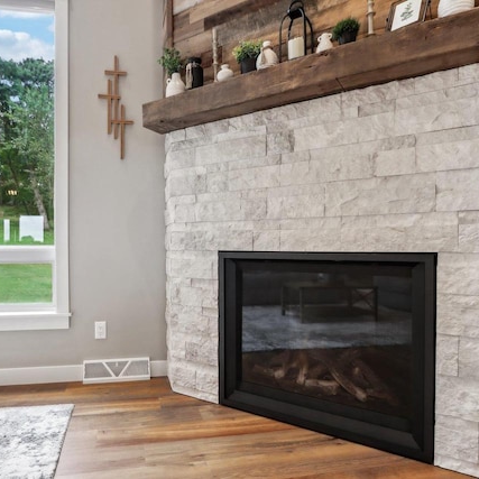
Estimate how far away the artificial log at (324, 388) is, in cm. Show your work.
Opposite edges: (304, 385), (339, 388)
Physical size ≈ 17.0 cm
Size in pixels = sqrt((339 - 304)^2 + (388 - 385)^2) = 35 px
Focal length ≈ 400 px
Distance from the camera = focal length * physical size / size in pixels = 400 * 17.0 / 35 = 194.3 cm
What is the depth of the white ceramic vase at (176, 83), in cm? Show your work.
Opposite edges: (174, 72), (174, 95)
Physical size ≈ 12.9 cm
Size in pixels = 95 - 72 = 23 px
Distance from the camera = focal length * physical size / size in pixels = 400 * 12.9 / 23 = 224.3 cm
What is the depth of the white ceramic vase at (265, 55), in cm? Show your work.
Opposite edges: (266, 40), (266, 68)
Physical size ≈ 13.3 cm
Size in pixels = 68 - 40 = 28 px
Distance from the camera = focal length * physical size / size in pixels = 400 * 13.3 / 28 = 190.0 cm
